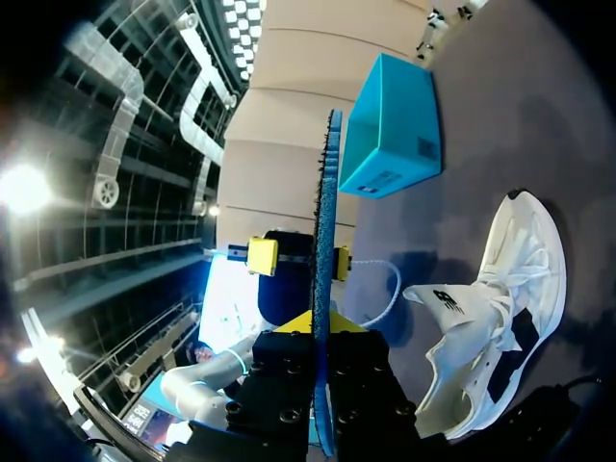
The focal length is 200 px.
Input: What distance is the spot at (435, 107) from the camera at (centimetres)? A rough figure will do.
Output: 33 centimetres
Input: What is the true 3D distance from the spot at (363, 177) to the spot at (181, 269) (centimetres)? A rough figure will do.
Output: 658 centimetres
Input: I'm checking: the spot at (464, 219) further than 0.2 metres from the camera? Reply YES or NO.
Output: YES
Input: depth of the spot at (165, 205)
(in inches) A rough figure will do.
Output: 180 inches
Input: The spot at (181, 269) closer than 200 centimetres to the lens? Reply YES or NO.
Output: NO
